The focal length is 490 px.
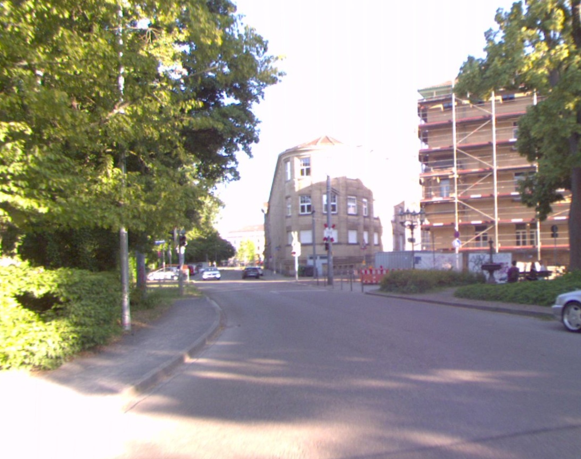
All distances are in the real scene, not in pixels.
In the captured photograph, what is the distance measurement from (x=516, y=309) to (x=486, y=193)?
25.2 meters

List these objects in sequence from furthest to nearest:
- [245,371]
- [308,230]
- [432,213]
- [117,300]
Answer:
[308,230], [432,213], [117,300], [245,371]

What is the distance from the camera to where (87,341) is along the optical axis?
8608 mm

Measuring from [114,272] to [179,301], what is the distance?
8.57 metres

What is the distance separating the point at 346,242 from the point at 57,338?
5330 centimetres

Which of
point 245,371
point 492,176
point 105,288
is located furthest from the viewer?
point 492,176

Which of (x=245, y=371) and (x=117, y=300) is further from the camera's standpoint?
(x=117, y=300)

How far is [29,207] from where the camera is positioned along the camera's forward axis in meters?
8.82

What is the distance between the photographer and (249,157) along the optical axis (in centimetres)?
1395

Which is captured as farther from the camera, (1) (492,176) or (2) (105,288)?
(1) (492,176)

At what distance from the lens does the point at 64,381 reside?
7.69 m

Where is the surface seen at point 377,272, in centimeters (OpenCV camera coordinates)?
(591, 277, 3103)

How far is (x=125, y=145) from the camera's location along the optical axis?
10089 mm

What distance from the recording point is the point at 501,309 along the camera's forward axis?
13.7 meters

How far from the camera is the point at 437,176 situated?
3803cm

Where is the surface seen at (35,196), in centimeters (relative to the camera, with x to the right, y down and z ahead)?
(-365, -46, 854)

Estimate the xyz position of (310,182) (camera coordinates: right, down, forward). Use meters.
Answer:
(3.22, -5.65, 61.22)

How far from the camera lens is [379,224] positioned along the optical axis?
220 feet

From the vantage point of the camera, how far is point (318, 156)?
199ft

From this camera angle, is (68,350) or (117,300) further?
(117,300)

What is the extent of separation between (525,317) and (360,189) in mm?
50750

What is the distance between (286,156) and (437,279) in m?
43.2

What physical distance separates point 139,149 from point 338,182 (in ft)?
164
